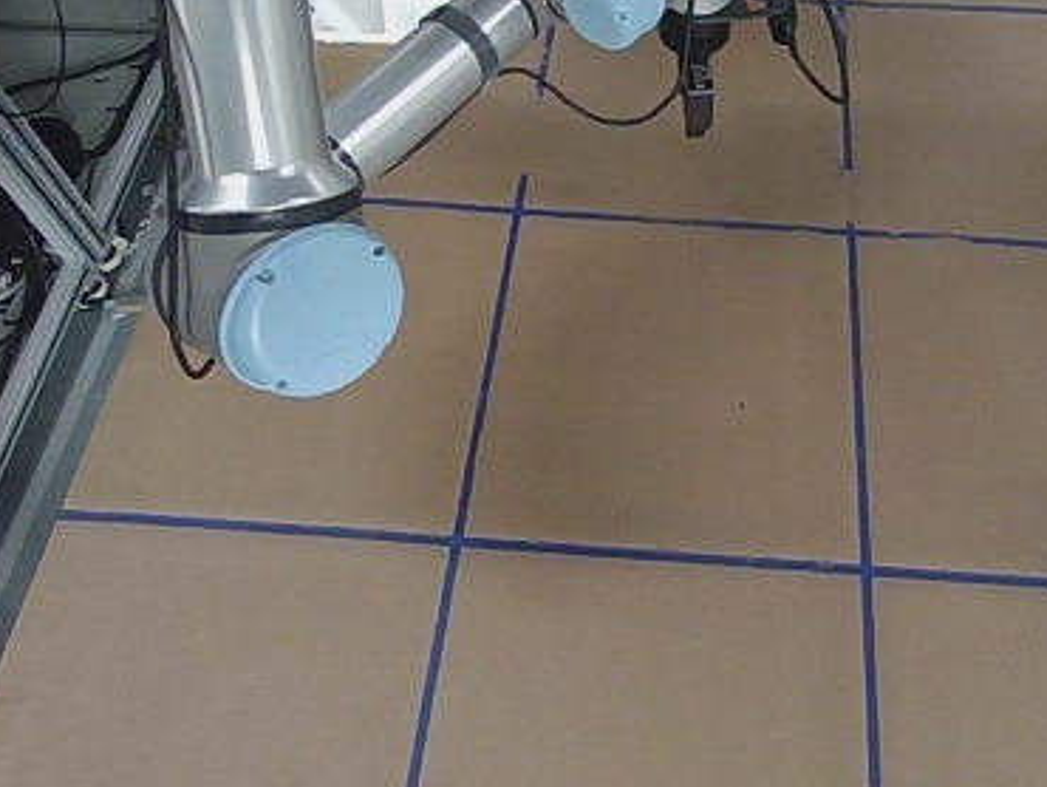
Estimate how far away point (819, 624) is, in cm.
97.8
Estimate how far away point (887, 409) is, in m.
1.103
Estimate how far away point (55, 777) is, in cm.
90.8
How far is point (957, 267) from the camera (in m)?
1.212
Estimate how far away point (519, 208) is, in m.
1.260
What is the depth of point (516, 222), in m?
1.245
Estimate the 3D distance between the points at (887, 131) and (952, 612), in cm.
59.9
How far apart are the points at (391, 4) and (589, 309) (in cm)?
52.6
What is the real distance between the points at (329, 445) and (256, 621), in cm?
18.2
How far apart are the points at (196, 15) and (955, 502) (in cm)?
81.4
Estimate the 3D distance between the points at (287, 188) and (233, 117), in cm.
5.2
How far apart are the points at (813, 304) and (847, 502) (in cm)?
23.5
